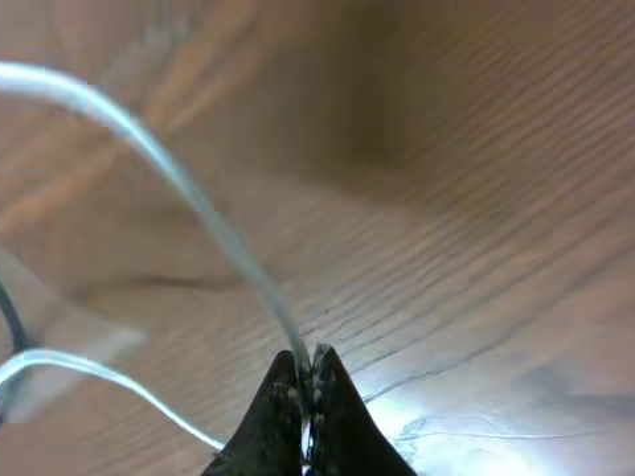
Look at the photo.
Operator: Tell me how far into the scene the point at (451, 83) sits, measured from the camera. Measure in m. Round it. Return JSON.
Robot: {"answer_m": 0.19}
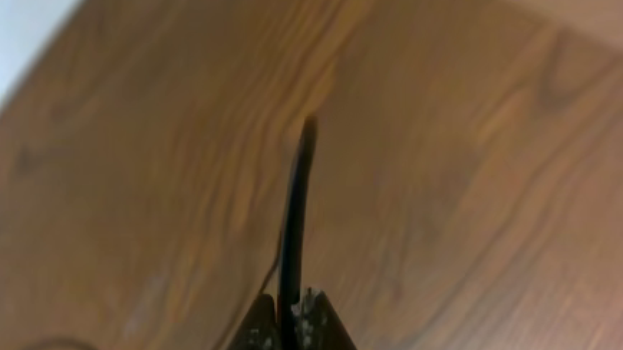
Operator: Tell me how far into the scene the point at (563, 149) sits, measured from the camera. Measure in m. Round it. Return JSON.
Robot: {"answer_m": 0.50}
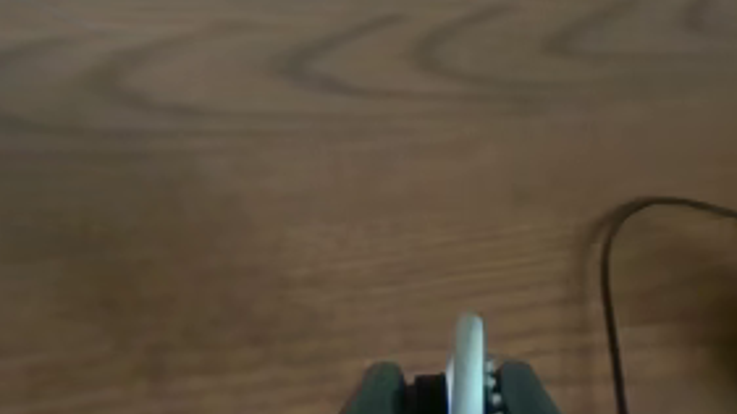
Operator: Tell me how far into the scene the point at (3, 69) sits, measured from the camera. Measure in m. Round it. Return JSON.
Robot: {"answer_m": 0.50}
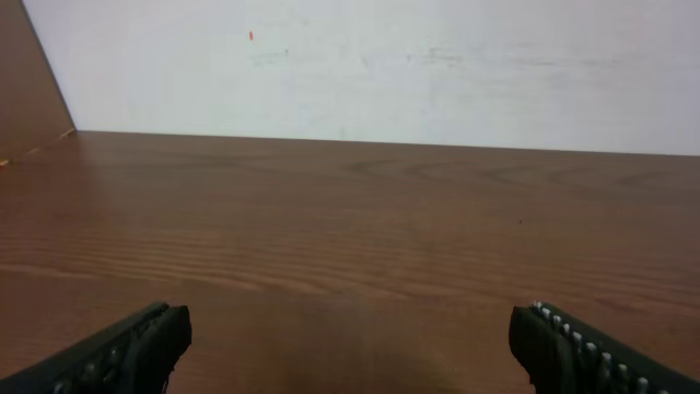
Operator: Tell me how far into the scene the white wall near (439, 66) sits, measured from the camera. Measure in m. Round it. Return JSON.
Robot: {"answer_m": 0.55}
